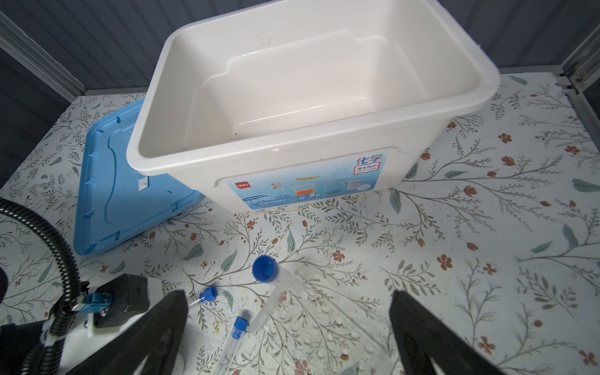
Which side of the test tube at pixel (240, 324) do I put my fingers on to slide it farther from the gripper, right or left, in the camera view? right
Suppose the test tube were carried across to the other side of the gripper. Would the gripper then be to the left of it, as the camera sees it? yes
